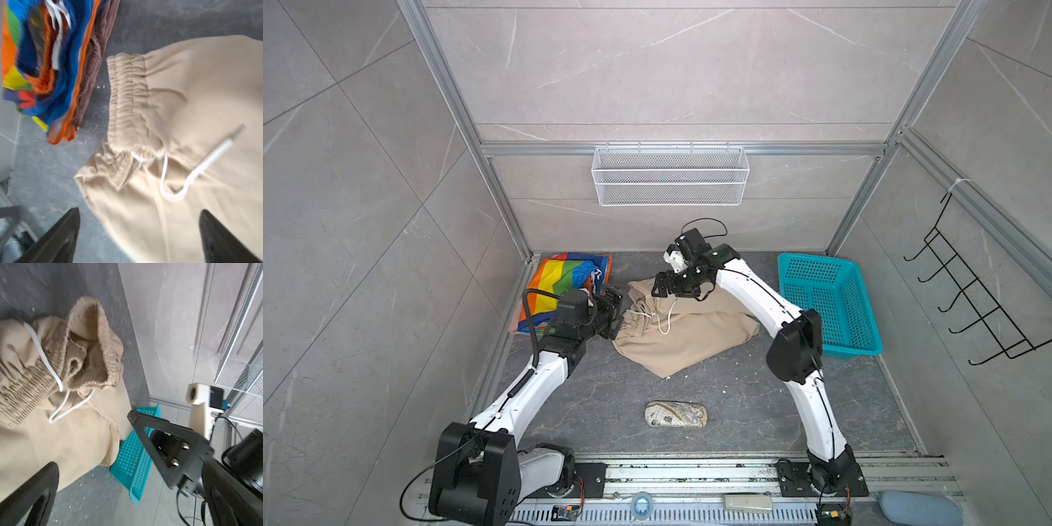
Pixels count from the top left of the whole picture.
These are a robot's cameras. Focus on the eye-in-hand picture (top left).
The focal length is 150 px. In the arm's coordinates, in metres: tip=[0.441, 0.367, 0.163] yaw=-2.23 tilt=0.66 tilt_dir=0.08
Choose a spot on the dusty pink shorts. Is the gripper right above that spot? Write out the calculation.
Dusty pink shorts: at (92, 74)
Where the gripper would land: (178, 171)
Error right in the image ≈ -0.167 m
Error up in the image ≈ 0.154 m
Image right, in the arm's axes = (cos(yaw), sin(yaw)) = (cos(-2.23), sin(-2.23)) = (-0.612, -0.790)
Image up, in the arm's axes = (-sin(yaw), cos(yaw)) = (0.790, -0.612)
Move = error right × image right + error up × image up = -0.167 × (-0.612, -0.790) + 0.154 × (0.790, -0.612) = (0.224, 0.038) m
New position = tip + move = (0.441, 0.367) + (0.224, 0.038) = (0.665, 0.405) m
Distance to move = √(0.224² + 0.038²) = 0.227 m
Lined up (within 0.02 m)? 0.227 ≥ 0.02, so no
